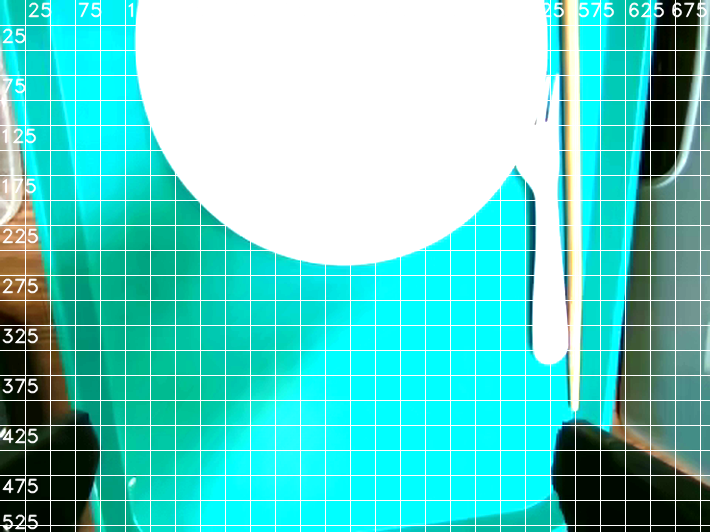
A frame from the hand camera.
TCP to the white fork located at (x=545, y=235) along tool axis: 17.0 cm
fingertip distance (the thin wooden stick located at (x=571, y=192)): 22.5 cm
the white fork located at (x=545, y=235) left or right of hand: right
